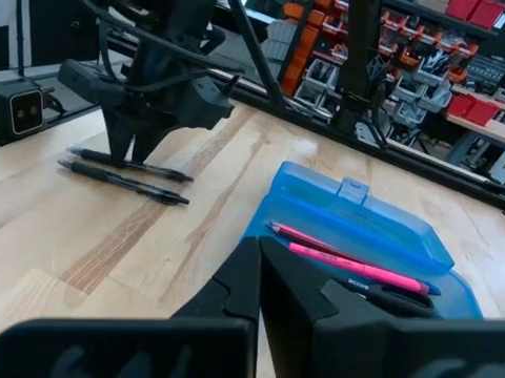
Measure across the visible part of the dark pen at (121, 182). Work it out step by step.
Physical size ~ 14.0 cm
Edge pixels: (58, 161), (188, 204)
Apparent size = sqrt((188 - 58)**2 + (204 - 161)**2) = 137 px
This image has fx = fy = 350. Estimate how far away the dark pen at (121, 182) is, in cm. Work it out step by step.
Depth = focal length * physical size / apparent size = 350 * 14.0 / 137 = 35.8 cm
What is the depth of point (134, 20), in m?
0.299
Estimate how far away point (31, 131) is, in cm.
37.8
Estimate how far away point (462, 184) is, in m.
0.660
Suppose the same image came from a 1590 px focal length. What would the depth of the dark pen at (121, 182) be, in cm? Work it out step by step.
Depth = focal length * physical size / apparent size = 1590 * 14.0 / 137 = 162.5 cm
